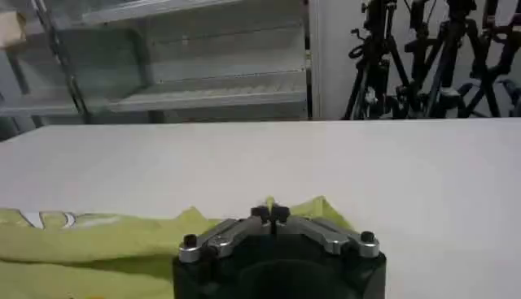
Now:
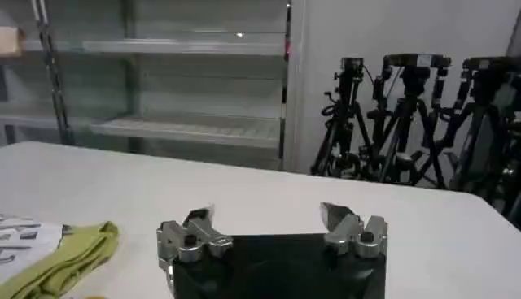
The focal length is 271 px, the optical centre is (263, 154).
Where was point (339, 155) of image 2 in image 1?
[375, 99]
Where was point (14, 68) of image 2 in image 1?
[25, 58]
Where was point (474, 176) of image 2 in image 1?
out of view
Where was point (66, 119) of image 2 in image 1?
[83, 102]
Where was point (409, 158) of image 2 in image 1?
[456, 92]
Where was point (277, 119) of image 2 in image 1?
[301, 70]
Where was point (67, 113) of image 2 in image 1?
[83, 95]
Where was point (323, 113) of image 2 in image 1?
[351, 56]
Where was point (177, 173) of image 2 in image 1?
[201, 138]
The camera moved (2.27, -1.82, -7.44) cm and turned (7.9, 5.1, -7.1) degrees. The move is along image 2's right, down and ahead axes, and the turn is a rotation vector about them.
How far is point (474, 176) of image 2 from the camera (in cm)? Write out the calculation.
In image 1: out of view, so can't triangulate
Depth by eye: about 102.4 cm
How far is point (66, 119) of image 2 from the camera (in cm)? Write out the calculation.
In image 1: (83, 102)
Lens distortion: small
Corrected for the turn = (83, 102) rotated by (-7.9, -5.1, 7.1) degrees = (57, 114)
Shift in x = 57 - 66 = -9 px, too small to triangulate
Depth by eye: about 115.3 cm
